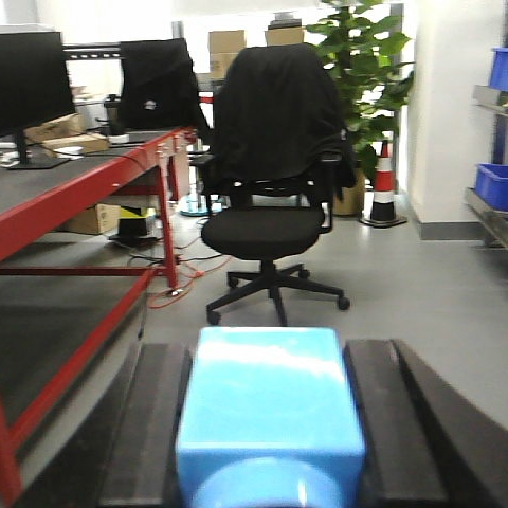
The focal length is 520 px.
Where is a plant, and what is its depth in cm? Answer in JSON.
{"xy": [366, 62], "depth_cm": 294.8}
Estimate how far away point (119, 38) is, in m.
3.486
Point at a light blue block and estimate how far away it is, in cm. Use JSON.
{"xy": [270, 412], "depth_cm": 8.5}
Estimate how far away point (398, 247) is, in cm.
291.0
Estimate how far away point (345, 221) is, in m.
3.379
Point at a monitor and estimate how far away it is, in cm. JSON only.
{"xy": [21, 85], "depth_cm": 176.8}
